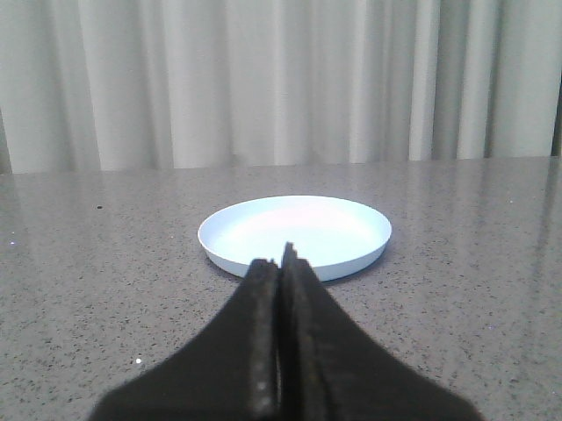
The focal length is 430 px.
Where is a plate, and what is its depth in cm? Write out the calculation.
Pixel: (340, 234)
Edges: (198, 231), (386, 241)
Size in pixels = √((386 - 198)² + (241 - 231)²) = 188 px
Physical size ≈ 17.8 cm
Depth = focal length · physical size / size in pixels = 430 · 17.8 / 188 = 40.7 cm
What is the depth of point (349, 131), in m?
0.752
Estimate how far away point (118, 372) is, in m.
0.258
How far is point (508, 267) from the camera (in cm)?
36.4
